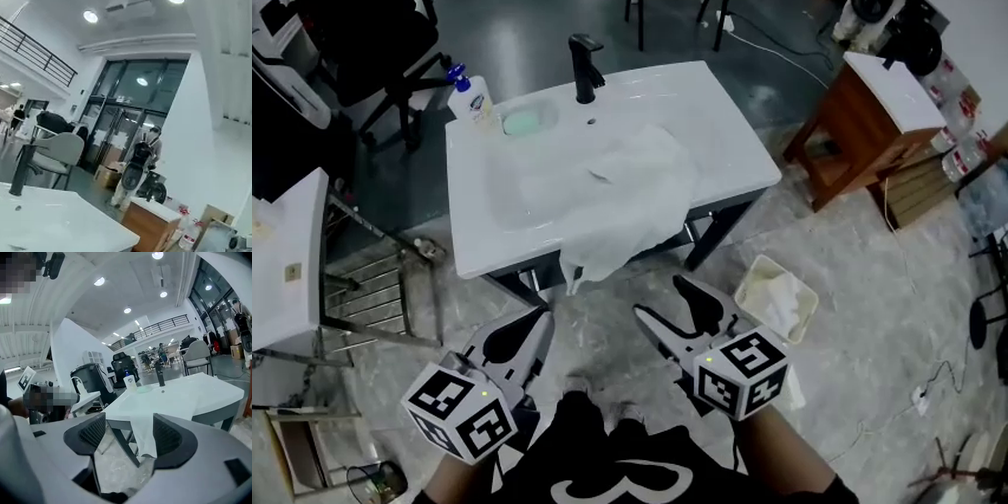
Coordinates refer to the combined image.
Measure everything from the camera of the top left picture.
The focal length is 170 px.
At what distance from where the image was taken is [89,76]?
7006mm

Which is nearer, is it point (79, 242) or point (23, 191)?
point (79, 242)

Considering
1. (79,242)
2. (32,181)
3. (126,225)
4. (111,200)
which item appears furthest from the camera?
(111,200)

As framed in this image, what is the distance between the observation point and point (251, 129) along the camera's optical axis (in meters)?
3.435

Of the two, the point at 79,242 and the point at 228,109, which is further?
the point at 228,109

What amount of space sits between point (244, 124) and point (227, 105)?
783mm

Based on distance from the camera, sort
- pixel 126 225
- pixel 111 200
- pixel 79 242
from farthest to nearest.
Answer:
1. pixel 111 200
2. pixel 126 225
3. pixel 79 242

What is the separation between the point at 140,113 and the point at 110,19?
3.646 metres

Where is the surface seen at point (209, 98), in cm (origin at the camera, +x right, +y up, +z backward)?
(147.9, 53.9, -297.9)

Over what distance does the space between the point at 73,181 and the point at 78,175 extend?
759 millimetres

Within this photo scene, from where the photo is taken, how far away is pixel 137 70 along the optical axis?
6.402m

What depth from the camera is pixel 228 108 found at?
3393 millimetres

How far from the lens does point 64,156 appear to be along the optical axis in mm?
1449

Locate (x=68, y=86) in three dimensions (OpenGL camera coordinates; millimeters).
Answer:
(-2515, 1856, -7401)

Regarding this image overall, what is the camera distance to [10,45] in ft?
17.125

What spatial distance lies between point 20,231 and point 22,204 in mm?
138

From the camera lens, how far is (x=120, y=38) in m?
6.473

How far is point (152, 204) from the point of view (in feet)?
5.081

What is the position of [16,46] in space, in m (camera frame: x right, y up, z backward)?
(-3.766, 3.083, -5.321)

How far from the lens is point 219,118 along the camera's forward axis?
3.439 m

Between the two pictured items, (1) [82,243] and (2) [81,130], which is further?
(2) [81,130]

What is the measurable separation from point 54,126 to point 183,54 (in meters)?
4.739

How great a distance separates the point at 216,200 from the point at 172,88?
11.414 ft
